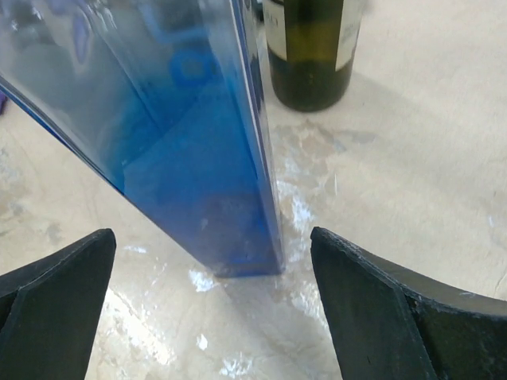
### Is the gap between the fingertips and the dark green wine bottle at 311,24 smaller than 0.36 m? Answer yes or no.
yes

